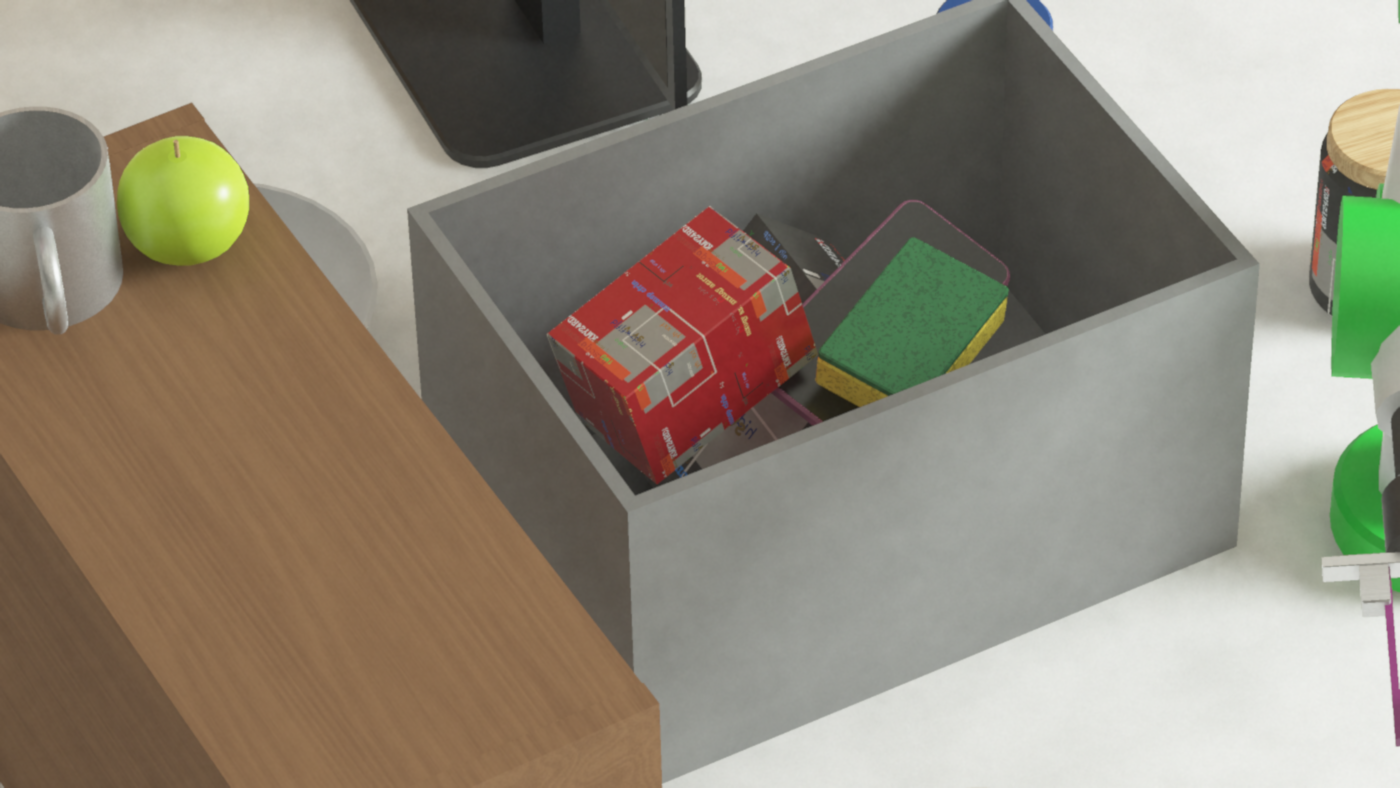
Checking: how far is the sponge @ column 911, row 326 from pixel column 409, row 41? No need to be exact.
2 ft
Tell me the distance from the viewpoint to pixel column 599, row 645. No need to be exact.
8 ft
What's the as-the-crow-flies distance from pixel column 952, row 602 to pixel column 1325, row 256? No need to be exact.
1 ft
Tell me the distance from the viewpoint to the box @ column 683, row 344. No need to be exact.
9 ft
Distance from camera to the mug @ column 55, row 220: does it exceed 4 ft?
yes
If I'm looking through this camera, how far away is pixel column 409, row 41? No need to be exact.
11 ft
